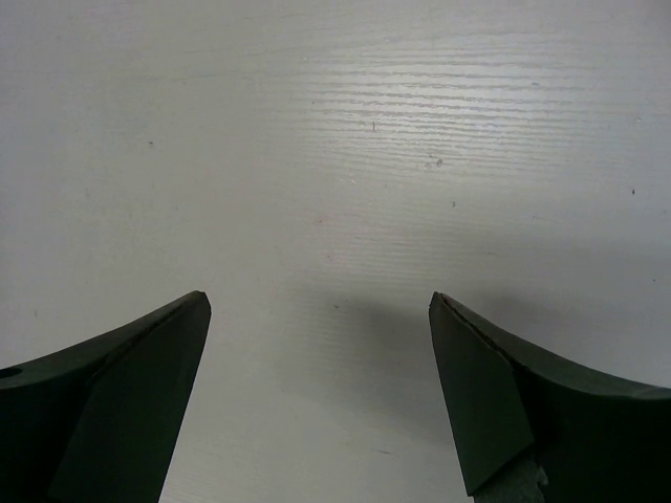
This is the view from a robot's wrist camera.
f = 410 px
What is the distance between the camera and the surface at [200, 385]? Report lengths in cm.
It's 29.4 cm away.
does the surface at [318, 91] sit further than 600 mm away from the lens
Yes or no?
No
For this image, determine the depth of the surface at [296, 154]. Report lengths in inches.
Looks like 9.5 in.
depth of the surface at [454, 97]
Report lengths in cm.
20.8 cm, roughly.
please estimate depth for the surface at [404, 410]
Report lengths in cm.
24.7 cm, roughly.
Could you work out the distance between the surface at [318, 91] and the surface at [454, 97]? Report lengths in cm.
approx 7.5 cm
